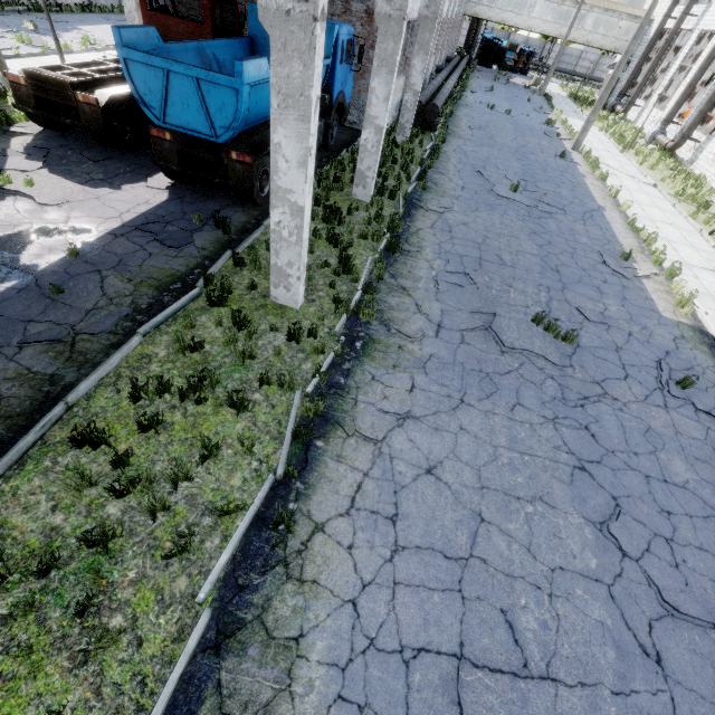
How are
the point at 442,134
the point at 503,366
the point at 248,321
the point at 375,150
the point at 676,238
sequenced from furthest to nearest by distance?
the point at 442,134 > the point at 676,238 > the point at 375,150 > the point at 503,366 > the point at 248,321

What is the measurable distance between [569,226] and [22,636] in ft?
53.6

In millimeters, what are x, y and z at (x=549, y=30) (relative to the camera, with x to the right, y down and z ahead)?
(21170, -36105, 39500)

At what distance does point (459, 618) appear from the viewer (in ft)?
13.3

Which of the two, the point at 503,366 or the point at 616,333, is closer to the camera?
the point at 503,366

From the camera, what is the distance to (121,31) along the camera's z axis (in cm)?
723

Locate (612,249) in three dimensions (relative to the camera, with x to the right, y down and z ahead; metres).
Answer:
(8.59, -3.63, 12.03)

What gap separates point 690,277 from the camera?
11.8m

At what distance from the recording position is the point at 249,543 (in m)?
4.20

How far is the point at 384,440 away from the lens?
5.47 meters

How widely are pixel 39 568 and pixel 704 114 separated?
3698cm

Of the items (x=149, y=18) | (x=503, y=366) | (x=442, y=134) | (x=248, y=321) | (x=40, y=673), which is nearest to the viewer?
(x=40, y=673)

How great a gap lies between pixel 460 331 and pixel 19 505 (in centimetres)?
739

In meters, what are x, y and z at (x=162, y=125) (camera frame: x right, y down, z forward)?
(-4.49, -5.34, 8.24)

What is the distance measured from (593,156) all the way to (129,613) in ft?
87.6

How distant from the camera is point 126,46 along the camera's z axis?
24.4 ft

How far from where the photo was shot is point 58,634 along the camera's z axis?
3393 mm

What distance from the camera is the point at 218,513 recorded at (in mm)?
4359

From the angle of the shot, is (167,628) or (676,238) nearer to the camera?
(167,628)

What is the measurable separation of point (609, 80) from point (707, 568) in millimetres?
24984

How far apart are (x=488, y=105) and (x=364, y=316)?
2803 cm

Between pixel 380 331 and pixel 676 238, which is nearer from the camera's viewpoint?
pixel 380 331

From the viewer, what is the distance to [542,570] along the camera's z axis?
4559 mm
